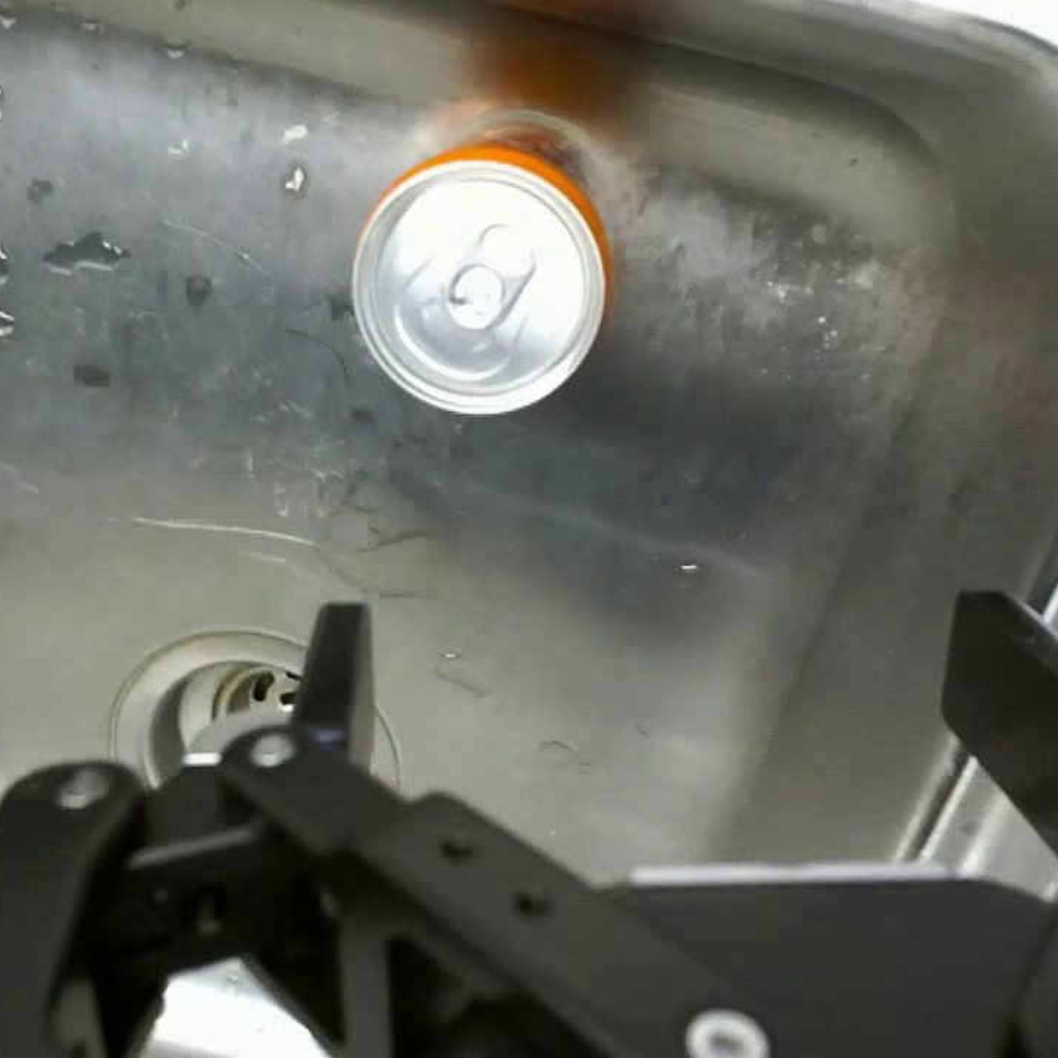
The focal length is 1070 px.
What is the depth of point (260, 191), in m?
0.329
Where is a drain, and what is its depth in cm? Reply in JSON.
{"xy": [210, 688], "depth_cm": 40.9}
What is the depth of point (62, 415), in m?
0.366
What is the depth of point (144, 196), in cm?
33.4
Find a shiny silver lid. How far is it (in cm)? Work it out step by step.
Position in the image: (479, 269)
Endpoints: (361, 239), (595, 333)
Span in the image = √((595 − 361)² + (333 − 239)²) = 252 px
Physical span ≈ 5.4 cm
Distance = focal length × physical span ÷ span in the image = 1070 × 5.4 ÷ 252 = 22.9 cm
